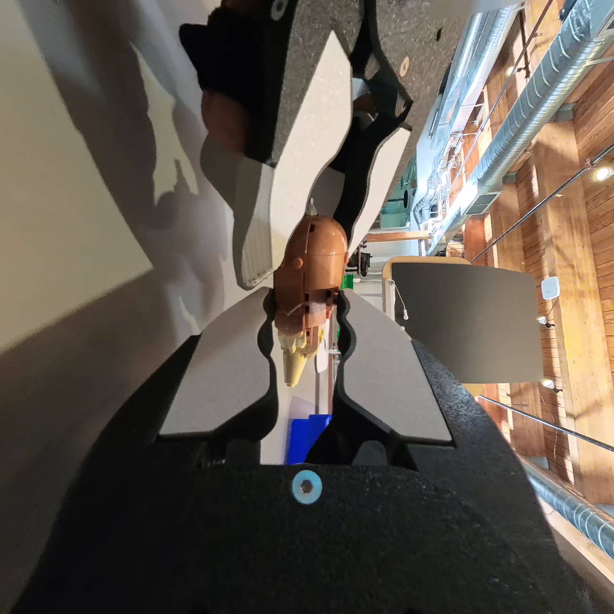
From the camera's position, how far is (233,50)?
0.082 m

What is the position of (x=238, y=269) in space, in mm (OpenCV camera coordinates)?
(-30, -17, 114)

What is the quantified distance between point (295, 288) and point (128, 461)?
0.281 ft

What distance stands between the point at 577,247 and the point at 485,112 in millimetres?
3314

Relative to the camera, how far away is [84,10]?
9.4 centimetres

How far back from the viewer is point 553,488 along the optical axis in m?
2.514

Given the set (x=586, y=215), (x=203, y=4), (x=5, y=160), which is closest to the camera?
(x=5, y=160)

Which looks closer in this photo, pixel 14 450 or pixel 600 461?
pixel 14 450

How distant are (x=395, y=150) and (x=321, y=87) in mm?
65

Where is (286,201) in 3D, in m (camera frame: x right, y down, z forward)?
(-0.008, -0.040, 0.097)

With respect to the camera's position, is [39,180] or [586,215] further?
[586,215]

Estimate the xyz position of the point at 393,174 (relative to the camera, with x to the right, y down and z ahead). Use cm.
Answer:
(4.9, -7.4, 14.4)

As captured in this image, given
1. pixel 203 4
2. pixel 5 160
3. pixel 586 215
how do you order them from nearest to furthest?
pixel 5 160, pixel 203 4, pixel 586 215

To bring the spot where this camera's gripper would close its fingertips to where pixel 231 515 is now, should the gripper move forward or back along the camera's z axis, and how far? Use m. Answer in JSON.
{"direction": "back", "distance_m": 0.099}

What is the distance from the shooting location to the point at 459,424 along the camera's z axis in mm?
66

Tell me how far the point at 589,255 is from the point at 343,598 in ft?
14.402

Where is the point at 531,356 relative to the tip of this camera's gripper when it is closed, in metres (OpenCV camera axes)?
(0.578, 0.135, 0.519)

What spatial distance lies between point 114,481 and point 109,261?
8.3 centimetres

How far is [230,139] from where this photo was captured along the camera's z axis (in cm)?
9.4

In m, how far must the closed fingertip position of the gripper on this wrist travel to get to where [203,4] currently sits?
0.197

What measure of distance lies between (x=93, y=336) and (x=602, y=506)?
4.383 metres

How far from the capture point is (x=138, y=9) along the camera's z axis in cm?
11.7

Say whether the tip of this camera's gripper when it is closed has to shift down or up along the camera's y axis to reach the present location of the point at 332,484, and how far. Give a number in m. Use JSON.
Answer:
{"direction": "down", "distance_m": 0.043}

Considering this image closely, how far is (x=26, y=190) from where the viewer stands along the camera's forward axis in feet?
0.254

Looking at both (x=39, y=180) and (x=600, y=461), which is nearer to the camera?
(x=39, y=180)

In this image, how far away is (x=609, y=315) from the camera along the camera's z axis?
2.753 meters

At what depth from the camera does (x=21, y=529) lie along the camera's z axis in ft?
0.247
